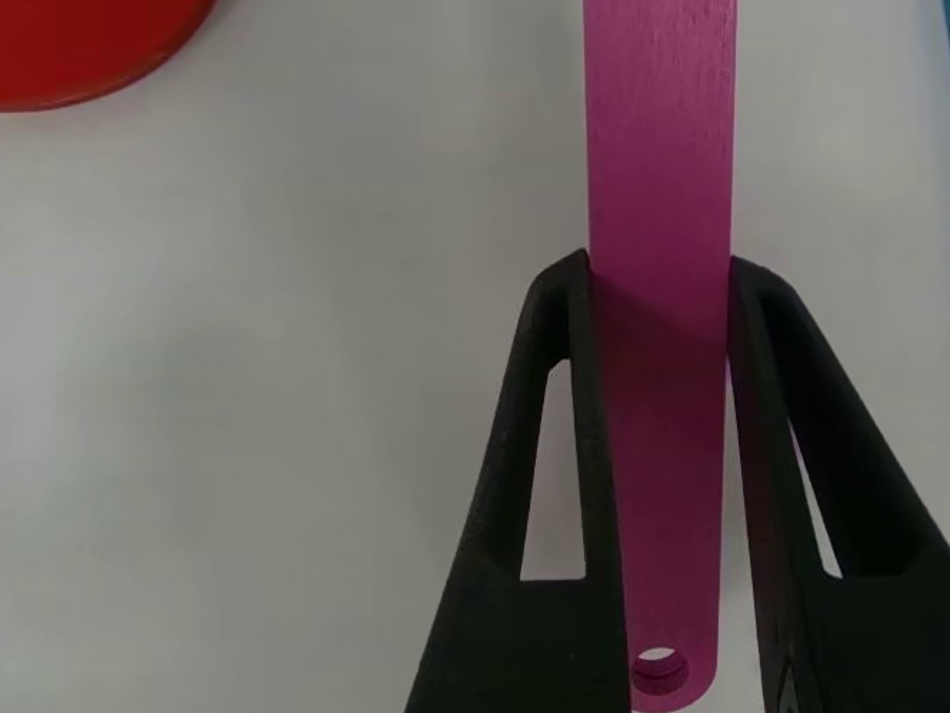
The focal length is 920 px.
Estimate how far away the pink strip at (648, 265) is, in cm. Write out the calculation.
Real span ~ 1.8 cm
Opposite edges: (590, 265), (729, 265)
Apparent span = 729 - 590 = 139 px
Depth = focal length * real span / apparent span = 920 * 1.8 / 139 = 11.9 cm
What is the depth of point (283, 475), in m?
0.150
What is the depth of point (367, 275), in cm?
15.6
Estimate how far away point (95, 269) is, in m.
0.145
